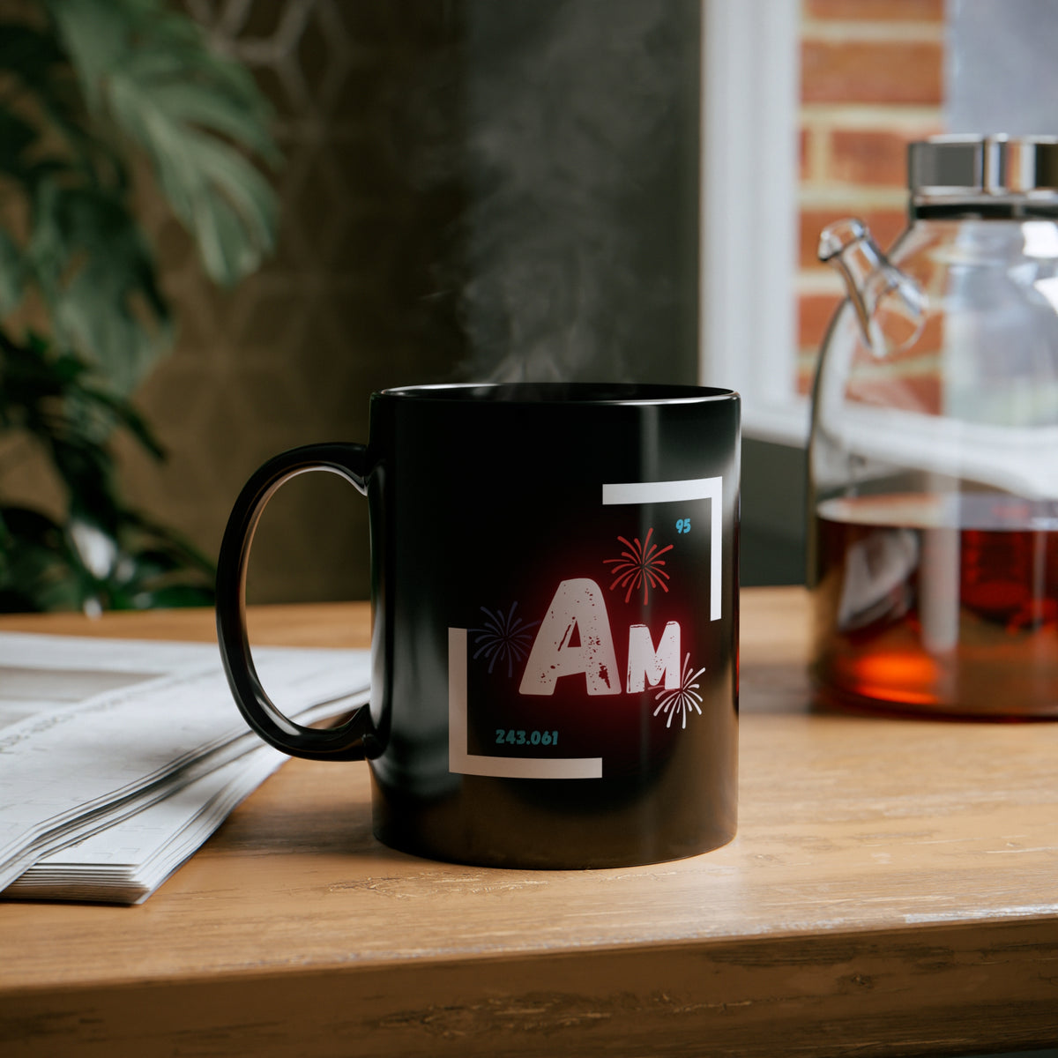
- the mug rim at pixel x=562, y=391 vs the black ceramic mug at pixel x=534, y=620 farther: mug rim
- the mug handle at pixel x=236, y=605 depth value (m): 0.428
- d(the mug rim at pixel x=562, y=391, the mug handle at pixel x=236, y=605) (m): 0.099
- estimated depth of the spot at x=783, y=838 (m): 0.435
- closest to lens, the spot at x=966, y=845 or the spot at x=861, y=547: spot at x=966, y=845
